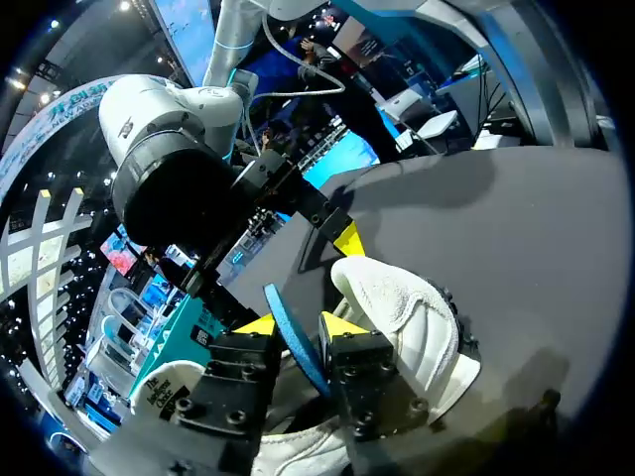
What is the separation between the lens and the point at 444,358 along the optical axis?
83mm

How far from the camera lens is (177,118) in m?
0.135

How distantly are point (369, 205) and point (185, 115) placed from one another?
0.366 meters

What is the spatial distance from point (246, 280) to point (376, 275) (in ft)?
2.298

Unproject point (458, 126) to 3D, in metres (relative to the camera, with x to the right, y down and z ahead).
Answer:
(1.437, -1.082, 1.453)

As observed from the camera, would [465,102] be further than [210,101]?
Yes

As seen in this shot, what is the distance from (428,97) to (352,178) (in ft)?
6.026

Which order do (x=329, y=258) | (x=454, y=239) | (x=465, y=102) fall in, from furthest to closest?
1. (x=465, y=102)
2. (x=329, y=258)
3. (x=454, y=239)

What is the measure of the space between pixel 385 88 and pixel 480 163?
5.013m

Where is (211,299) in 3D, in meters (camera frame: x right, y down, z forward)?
(-0.080, 0.050, 0.150)

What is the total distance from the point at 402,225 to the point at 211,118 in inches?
12.04

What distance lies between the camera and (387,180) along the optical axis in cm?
43.3

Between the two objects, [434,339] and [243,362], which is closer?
[243,362]

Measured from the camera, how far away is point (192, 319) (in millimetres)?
398

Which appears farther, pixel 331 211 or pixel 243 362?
pixel 331 211

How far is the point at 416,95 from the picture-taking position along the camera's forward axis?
1.349m

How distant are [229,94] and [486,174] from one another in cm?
37.5

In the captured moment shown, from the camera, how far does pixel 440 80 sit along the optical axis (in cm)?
128.0

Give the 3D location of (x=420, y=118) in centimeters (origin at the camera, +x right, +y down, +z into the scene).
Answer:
(141.3, -154.4, 213.8)

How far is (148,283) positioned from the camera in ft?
12.268

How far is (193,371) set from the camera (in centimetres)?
9.1

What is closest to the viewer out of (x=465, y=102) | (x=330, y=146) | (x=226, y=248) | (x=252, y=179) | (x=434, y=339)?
(x=434, y=339)

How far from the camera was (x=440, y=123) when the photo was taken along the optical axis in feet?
4.002
